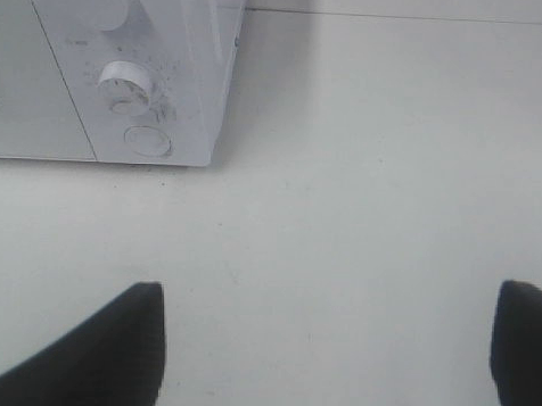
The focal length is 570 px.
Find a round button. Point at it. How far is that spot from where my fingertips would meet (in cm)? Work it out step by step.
Where the fingertips would meet: at (332, 323), depth ≈ 12.0 cm
Round button: at (147, 140), depth ≈ 44.8 cm
Forward = object depth - fingertip depth = 44.8 - 12.0 = 32.8 cm
Right of the fingertips ≈ -14.5 cm
Down from the fingertips ≈ -5.9 cm
Distance = √(forward² + right² + down²) = √(32.8² + (-14.5)² + (-5.9)²) = 36.3 cm
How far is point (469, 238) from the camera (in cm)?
46.6
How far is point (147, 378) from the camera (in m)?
0.107
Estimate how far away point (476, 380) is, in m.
0.392
